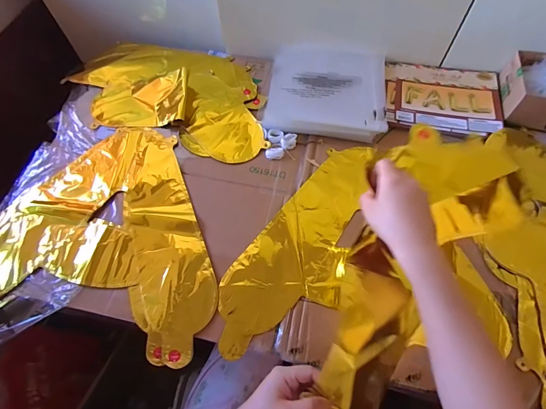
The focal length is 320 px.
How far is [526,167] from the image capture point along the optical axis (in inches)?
22.67

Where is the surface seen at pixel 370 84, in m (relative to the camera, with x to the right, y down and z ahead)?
(0.190, -0.234, 0.632)

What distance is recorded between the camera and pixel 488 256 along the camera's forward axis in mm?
490

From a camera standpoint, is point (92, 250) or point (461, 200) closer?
point (461, 200)

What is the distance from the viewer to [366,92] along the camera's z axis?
0.623m

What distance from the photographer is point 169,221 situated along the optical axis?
20.69 inches

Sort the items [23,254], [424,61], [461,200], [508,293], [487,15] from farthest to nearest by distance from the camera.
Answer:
1. [424,61]
2. [487,15]
3. [23,254]
4. [508,293]
5. [461,200]

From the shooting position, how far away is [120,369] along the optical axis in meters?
1.050

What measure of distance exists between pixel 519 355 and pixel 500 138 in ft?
1.213

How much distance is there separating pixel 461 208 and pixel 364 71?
362 millimetres

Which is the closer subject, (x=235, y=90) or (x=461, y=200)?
(x=461, y=200)

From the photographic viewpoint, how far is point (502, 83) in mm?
640

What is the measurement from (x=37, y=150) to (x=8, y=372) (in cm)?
64.7

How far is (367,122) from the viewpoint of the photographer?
58.4 cm

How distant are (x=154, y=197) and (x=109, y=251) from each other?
0.110m

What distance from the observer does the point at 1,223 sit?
1.782ft

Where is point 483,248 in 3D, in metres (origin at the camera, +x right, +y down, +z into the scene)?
(0.319, 0.068, 0.493)

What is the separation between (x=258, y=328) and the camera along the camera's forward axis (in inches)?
18.02

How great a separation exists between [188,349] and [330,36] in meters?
0.616

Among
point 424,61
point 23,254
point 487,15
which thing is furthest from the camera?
point 424,61

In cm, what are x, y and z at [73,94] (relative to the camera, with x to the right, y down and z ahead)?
(-41.6, -22.8, 67.2)

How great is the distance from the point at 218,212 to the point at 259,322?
18.7 centimetres
